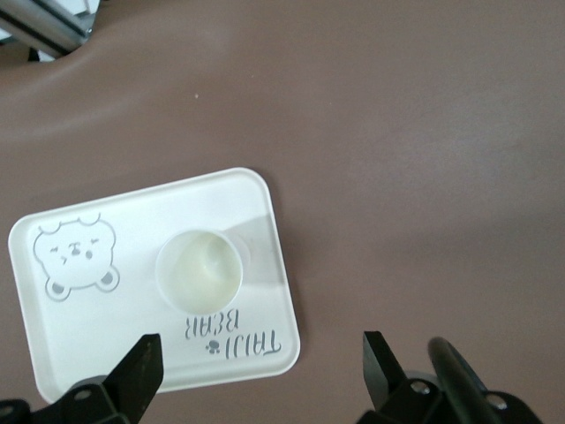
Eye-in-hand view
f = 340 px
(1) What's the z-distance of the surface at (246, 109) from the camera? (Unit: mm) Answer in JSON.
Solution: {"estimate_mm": 366}
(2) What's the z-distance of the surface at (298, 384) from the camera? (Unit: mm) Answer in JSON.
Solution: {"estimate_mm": 364}
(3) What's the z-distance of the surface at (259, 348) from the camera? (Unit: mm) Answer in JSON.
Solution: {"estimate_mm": 367}
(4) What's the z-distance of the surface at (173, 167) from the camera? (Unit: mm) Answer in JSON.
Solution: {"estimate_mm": 376}
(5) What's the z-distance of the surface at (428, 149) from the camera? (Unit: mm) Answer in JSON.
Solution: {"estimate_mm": 346}
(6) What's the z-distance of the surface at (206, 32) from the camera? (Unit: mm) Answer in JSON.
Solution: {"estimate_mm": 369}
